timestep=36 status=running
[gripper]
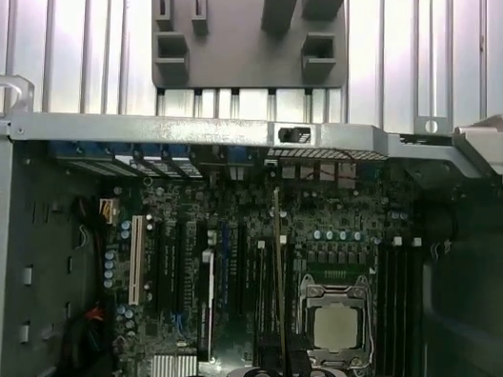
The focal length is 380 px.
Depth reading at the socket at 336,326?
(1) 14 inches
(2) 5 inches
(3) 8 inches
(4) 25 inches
1
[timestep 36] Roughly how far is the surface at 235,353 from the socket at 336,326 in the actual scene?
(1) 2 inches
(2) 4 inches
2
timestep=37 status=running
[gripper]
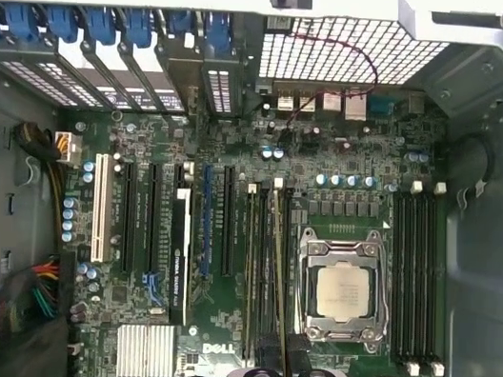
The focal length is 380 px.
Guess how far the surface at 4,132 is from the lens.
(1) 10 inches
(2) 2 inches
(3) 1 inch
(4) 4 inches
1
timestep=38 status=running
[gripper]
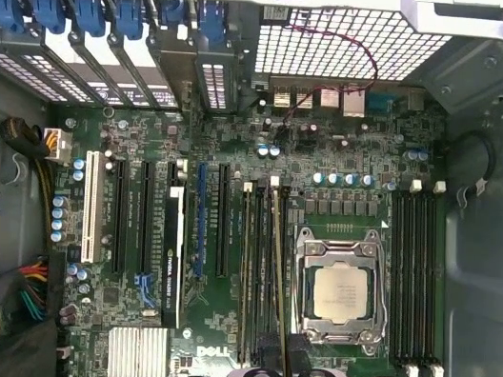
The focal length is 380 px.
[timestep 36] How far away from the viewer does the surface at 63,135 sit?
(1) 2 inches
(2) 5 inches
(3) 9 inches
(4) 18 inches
3
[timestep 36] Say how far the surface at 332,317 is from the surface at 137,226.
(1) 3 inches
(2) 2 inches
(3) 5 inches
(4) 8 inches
4
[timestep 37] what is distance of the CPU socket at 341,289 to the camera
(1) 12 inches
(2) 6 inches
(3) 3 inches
1
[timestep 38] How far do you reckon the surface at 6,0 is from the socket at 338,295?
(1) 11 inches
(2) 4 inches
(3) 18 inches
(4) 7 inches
1
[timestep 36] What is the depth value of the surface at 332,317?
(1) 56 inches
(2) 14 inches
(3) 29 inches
2
